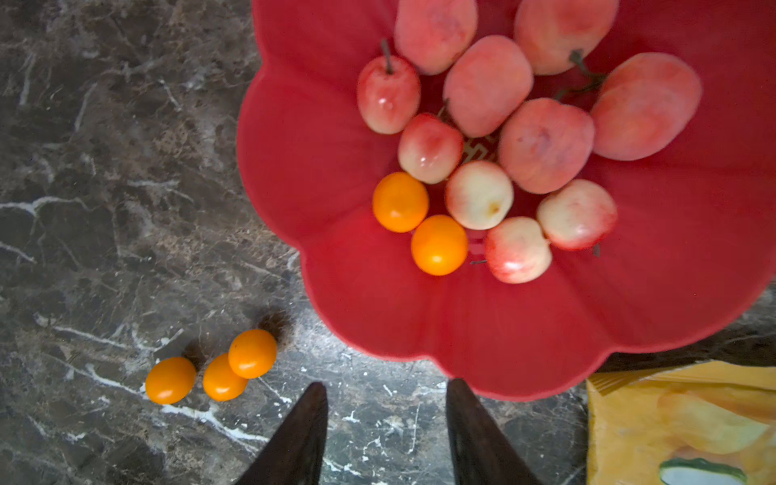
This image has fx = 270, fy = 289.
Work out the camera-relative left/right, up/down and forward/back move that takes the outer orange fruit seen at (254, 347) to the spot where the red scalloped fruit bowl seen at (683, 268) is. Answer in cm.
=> Right by 23.5 cm, up by 6.0 cm, back by 6.9 cm
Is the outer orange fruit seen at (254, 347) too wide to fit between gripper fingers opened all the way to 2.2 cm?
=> Yes
